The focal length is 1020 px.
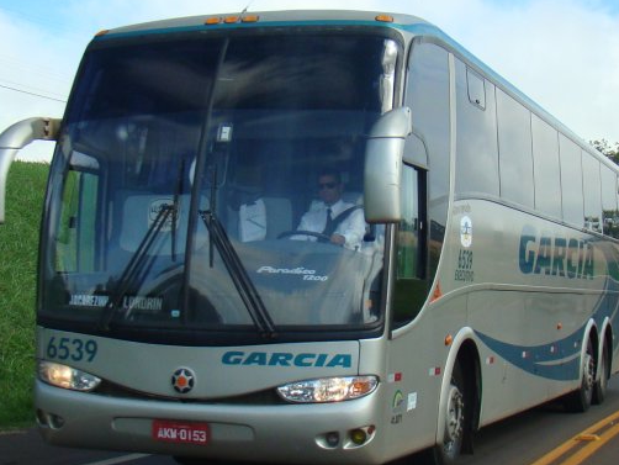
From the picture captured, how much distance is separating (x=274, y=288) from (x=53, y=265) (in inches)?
66.6

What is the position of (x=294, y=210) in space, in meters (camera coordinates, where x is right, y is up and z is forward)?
(-0.10, 0.15, 6.78)

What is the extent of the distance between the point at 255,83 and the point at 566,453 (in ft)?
16.6

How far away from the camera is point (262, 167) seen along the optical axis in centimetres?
687

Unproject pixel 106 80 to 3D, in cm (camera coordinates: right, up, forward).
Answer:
(-149, 111, 752)

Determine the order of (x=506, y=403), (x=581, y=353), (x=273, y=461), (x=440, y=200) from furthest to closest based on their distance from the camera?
(x=581, y=353), (x=506, y=403), (x=440, y=200), (x=273, y=461)

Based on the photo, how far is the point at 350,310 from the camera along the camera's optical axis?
21.7ft

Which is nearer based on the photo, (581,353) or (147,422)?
(147,422)

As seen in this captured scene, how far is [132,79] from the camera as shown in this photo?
7442mm

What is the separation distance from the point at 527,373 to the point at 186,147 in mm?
5270

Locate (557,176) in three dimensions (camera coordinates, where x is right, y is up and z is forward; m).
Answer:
(3.00, 0.67, 12.38)

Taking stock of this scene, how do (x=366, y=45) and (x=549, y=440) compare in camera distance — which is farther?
(x=549, y=440)

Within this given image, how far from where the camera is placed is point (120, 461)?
29.3ft

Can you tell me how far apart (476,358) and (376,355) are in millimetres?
2631

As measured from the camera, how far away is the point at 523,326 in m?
10.6

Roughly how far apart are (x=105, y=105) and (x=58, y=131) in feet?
1.56

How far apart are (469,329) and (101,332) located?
3310mm

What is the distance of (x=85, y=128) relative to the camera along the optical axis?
741cm

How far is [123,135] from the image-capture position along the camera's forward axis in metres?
7.25

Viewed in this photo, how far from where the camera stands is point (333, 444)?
6517mm

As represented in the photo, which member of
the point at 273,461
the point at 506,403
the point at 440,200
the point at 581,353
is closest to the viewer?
the point at 273,461

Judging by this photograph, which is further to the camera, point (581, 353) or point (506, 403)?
point (581, 353)

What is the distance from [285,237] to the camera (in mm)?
6730
